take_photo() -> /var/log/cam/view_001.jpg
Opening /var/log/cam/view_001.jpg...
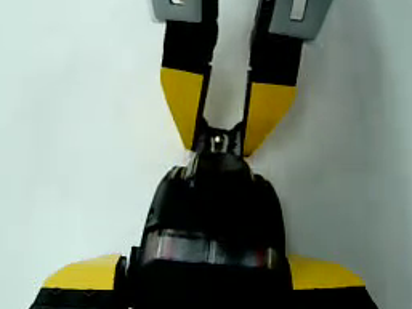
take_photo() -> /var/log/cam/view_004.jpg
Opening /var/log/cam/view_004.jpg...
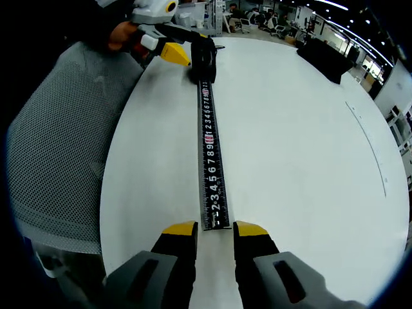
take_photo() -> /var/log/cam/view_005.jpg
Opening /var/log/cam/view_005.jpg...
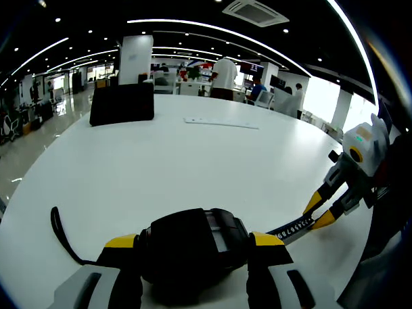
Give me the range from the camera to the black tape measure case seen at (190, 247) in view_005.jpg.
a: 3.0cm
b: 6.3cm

b

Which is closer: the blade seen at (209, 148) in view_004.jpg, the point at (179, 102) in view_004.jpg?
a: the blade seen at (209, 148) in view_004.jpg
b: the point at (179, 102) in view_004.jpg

a

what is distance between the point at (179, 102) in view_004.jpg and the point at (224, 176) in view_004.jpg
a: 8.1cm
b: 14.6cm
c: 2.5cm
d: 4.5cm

b

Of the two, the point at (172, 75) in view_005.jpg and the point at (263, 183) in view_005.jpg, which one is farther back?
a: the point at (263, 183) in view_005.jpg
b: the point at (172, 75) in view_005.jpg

b

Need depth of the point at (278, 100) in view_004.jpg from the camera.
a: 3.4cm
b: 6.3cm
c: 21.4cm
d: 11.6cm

c

